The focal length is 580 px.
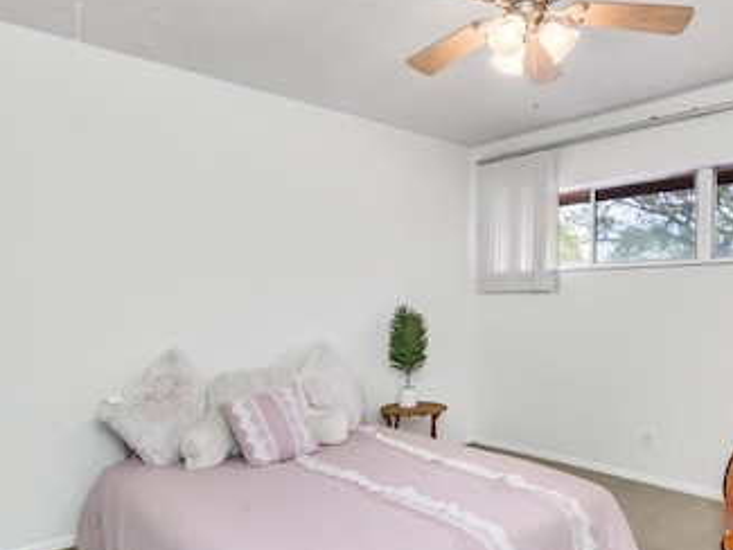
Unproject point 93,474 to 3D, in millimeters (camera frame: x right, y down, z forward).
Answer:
(-1349, 1034, 3212)

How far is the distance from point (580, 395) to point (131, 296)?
292 cm

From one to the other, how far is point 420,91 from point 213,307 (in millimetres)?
1823

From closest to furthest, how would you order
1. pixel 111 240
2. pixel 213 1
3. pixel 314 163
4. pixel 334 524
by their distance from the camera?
pixel 334 524
pixel 213 1
pixel 111 240
pixel 314 163

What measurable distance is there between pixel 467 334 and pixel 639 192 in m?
1.81

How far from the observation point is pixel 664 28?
1.94 metres

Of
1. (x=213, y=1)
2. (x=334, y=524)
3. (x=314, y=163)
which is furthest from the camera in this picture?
(x=314, y=163)

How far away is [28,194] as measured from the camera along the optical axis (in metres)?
3.15

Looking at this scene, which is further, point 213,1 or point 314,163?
point 314,163

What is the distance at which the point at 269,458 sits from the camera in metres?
2.98

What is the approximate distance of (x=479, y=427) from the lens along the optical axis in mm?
4743

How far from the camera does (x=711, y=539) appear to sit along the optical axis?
2.60m

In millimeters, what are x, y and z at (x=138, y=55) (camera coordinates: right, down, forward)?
(-1159, -1156, 3431)

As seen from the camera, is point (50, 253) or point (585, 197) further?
point (585, 197)

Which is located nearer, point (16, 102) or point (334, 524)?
point (334, 524)

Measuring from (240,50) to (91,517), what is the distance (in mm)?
2419

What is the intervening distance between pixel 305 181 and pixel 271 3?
55.9 inches

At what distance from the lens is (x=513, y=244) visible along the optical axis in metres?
4.48

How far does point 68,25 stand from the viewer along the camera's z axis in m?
3.12

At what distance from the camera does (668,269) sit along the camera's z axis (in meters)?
3.48

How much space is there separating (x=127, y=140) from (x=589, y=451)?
137 inches

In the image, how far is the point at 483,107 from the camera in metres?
3.90

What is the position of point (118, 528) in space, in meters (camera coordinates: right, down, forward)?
(-1.01, 1.08, 2.61)
